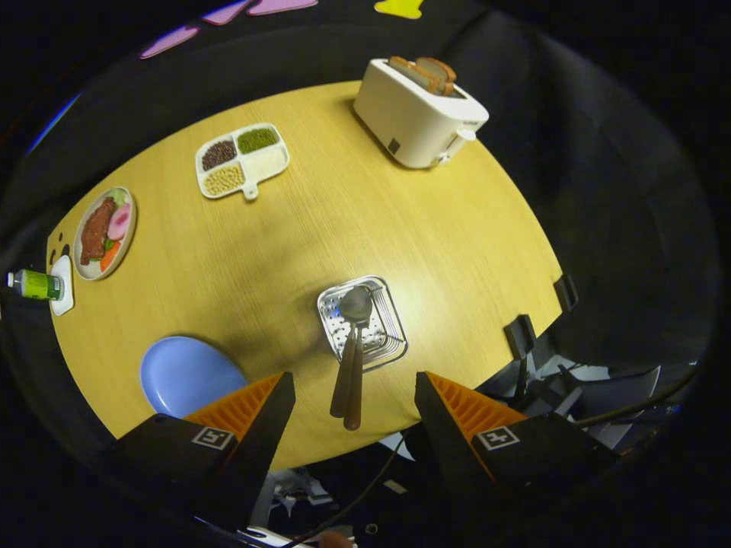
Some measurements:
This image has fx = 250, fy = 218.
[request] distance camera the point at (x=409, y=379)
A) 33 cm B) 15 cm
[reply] A)
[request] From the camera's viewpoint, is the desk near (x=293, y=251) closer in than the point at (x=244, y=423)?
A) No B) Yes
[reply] A)
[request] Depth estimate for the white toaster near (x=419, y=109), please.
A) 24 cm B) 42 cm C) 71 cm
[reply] A)
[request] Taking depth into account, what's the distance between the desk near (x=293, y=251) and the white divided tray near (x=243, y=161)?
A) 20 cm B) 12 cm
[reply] A)
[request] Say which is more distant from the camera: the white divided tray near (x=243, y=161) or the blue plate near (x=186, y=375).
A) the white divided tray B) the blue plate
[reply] A)
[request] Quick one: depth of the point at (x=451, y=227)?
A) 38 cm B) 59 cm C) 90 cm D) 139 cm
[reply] A)
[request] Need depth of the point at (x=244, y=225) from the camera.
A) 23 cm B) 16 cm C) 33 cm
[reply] C)
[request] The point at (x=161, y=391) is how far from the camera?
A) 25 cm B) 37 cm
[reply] A)
